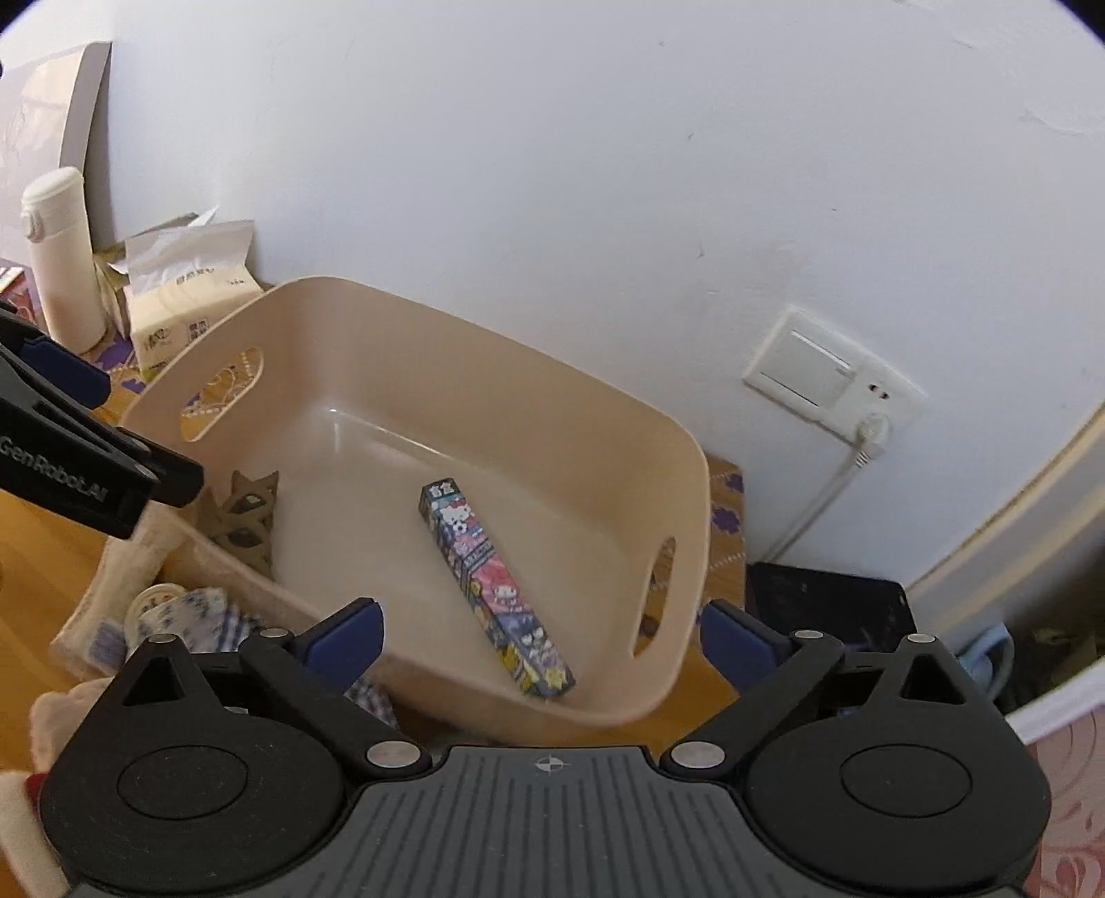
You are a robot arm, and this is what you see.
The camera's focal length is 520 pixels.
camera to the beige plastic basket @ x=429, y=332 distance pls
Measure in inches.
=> It's about 12.6 inches away.
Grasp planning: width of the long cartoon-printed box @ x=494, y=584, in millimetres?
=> It measures about 32 millimetres.
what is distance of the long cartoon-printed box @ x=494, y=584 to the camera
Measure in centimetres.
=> About 30.7 centimetres from the camera.
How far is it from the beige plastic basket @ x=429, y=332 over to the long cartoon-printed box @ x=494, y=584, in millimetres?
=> About 166 millimetres, straight-line.
